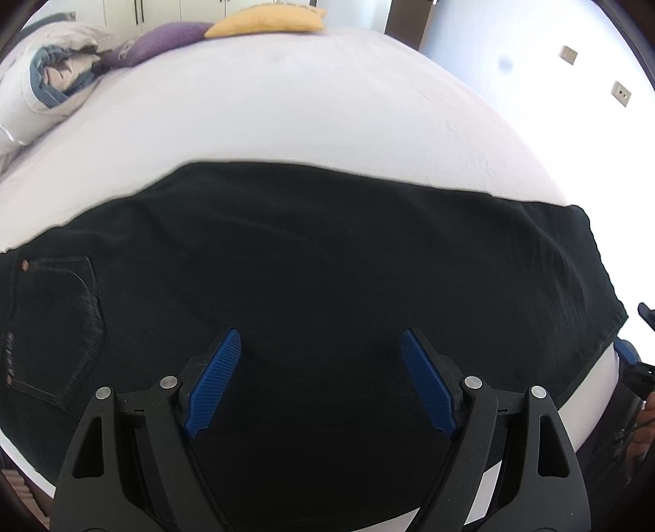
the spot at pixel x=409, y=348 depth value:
4.5 inches.
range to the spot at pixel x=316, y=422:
4.6 inches.
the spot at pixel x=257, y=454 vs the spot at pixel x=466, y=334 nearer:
The spot at pixel x=257, y=454.
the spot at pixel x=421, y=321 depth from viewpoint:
5.6 inches.
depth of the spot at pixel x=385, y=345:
5.3 inches.
